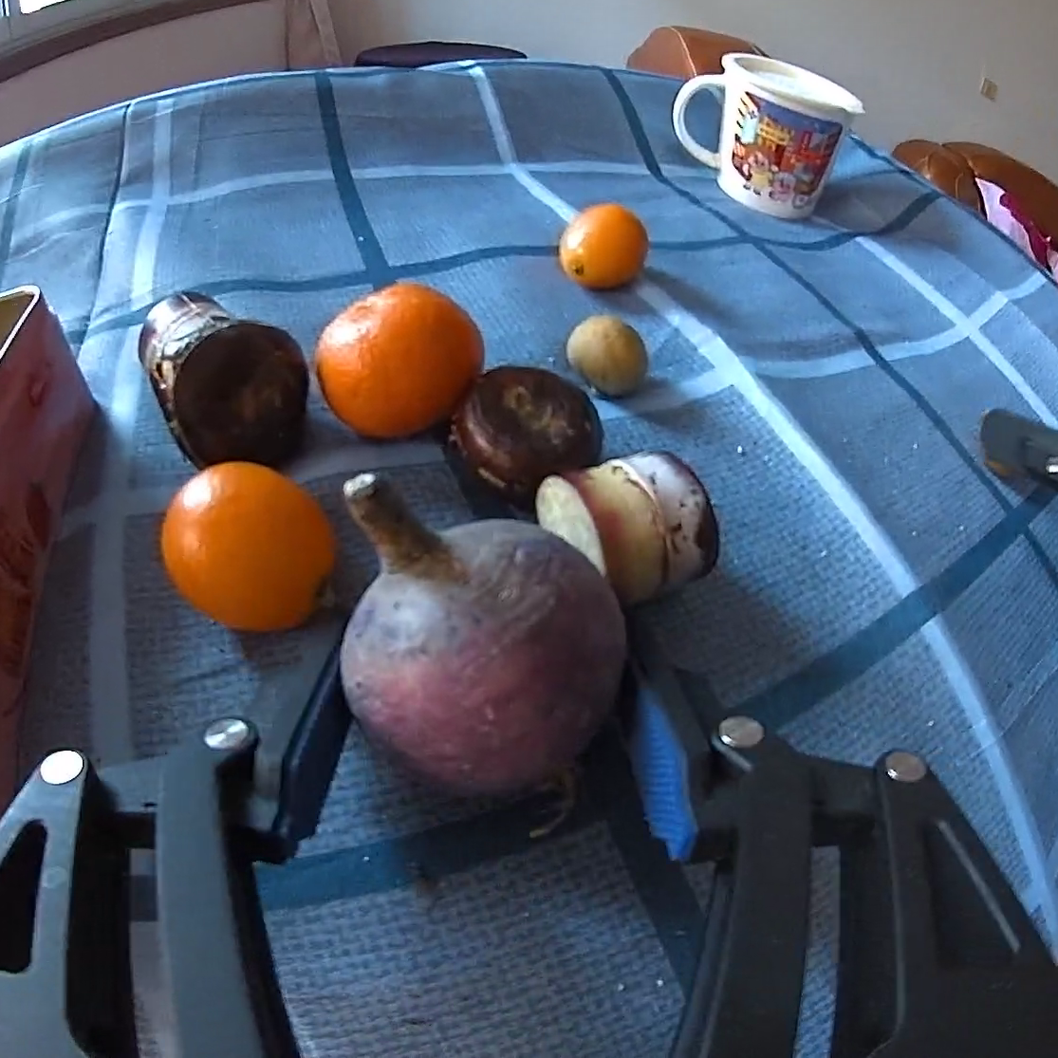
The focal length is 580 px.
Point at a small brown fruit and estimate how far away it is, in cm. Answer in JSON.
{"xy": [605, 357], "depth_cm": 17.6}
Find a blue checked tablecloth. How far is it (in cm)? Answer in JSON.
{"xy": [832, 414], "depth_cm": 19.1}
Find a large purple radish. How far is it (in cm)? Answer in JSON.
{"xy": [485, 651], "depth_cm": 7.8}
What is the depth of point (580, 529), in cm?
11.8
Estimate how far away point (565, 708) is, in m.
0.081
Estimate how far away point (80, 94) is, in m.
0.926
